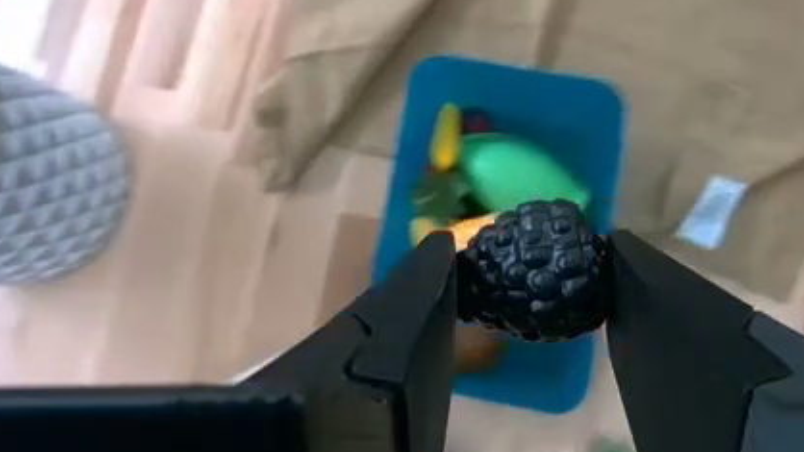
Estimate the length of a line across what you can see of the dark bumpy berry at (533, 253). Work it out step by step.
Real span ≈ 2.3 cm
Opposite edges: (533, 202), (533, 339)
Span in the image = 339 − 202 = 137 px
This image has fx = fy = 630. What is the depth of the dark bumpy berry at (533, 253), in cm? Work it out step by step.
Distance from the camera = focal length × real span ÷ span in the image = 630 × 2.3 ÷ 137 = 10.6 cm
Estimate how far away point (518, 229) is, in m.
0.11
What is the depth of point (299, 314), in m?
0.40
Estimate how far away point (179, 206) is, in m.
0.42
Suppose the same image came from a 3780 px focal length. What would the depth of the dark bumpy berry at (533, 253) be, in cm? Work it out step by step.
Distance from the camera = focal length × real span ÷ span in the image = 3780 × 2.3 ÷ 137 = 63.5 cm
